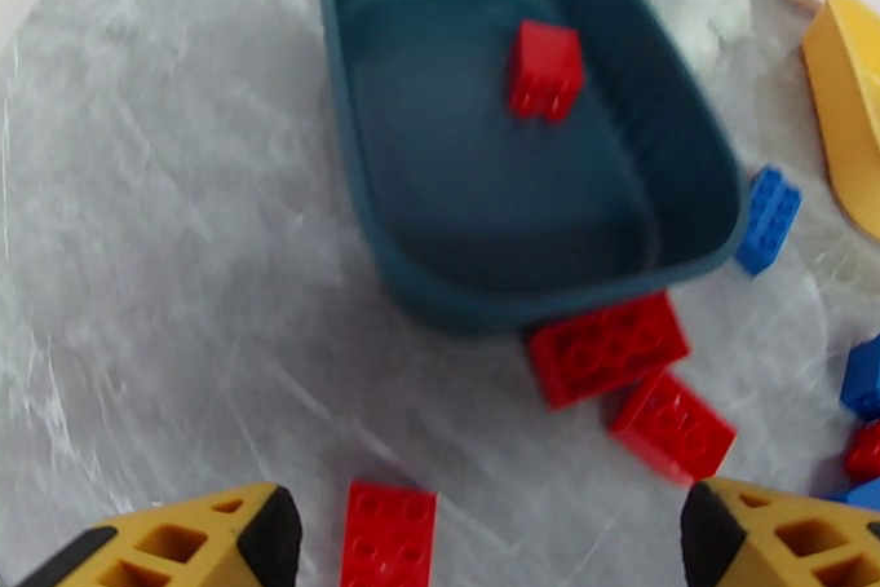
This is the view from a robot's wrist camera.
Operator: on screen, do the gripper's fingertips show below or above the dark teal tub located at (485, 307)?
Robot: below
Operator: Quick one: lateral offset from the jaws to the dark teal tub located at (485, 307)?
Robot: left by 5 mm
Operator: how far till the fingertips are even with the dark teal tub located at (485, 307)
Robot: 79 mm
